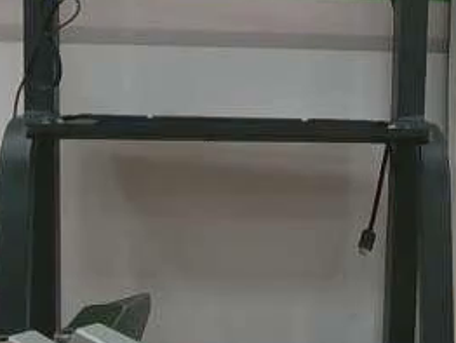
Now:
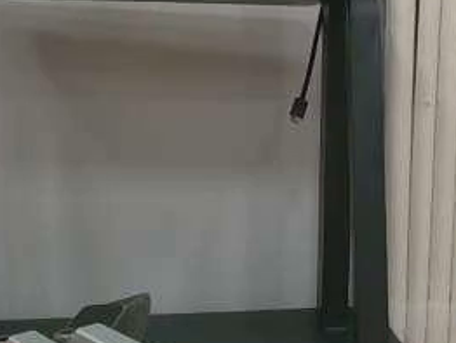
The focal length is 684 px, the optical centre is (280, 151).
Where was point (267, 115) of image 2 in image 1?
[335, 238]
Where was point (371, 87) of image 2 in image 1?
[442, 234]
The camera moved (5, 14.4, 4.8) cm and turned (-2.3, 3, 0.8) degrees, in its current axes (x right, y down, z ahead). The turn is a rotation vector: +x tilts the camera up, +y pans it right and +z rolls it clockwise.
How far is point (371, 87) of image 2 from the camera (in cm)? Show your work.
In image 1: (442, 234)
Lens distortion: small
Without the rotation = (442, 234) rotated by (2.3, -3, -0.8) degrees = (405, 204)
Parallax in y = 204 - 87 = 117 px
Pixels from centre = 204 - 151 = 53 px
Depth = (focal length × move down - pixels from centre × move ahead) / parallax = (684 × 14.4 - 53 × 4.8) / 117 = (9849.6 - 254.4) / 117 = 9595.2 / 117 = 82.0 cm
